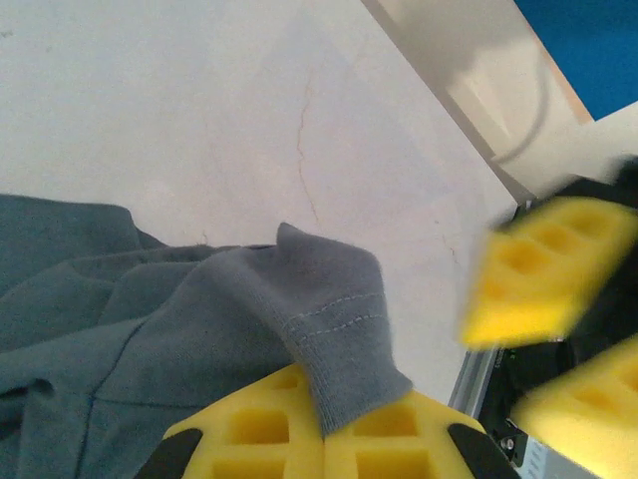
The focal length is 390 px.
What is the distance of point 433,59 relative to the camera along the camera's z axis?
591mm

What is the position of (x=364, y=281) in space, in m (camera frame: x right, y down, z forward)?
(0.010, 0.010, 0.090)

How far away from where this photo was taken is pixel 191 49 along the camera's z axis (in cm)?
34.8

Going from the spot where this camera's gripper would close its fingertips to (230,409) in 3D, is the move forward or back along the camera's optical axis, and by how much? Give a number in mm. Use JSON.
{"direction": "back", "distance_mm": 24}

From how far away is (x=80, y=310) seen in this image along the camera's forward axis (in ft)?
0.695

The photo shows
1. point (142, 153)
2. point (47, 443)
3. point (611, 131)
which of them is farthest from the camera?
point (611, 131)

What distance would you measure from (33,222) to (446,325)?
38.1cm

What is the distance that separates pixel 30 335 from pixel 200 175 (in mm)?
163

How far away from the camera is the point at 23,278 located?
230mm

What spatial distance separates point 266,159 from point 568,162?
483 mm

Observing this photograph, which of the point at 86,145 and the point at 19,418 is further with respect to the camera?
the point at 86,145

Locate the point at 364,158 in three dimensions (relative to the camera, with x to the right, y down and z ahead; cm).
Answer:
(4.9, -8.9, 43.3)

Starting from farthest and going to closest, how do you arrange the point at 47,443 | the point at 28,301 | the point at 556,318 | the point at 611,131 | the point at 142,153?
the point at 611,131 → the point at 142,153 → the point at 28,301 → the point at 47,443 → the point at 556,318

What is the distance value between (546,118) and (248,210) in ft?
1.565

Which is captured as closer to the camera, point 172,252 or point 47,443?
point 47,443

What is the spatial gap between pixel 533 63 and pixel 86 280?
587mm

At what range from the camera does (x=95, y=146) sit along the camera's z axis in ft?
0.909

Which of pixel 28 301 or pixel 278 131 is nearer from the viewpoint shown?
pixel 28 301

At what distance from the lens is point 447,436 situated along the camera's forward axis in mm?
60

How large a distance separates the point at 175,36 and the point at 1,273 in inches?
9.40

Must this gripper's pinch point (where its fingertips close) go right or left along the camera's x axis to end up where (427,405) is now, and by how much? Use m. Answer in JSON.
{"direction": "right", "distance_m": 0.018}

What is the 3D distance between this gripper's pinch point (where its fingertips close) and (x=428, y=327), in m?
0.341

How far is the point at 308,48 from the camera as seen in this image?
437 mm

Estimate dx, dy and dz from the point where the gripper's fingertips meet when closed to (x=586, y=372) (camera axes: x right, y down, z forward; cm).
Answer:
(6.6, -0.1, 0.5)

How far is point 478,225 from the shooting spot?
1.711 ft

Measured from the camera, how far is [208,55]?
0.357 metres

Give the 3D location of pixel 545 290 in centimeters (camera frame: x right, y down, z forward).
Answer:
(7.2, 1.7, 12.4)
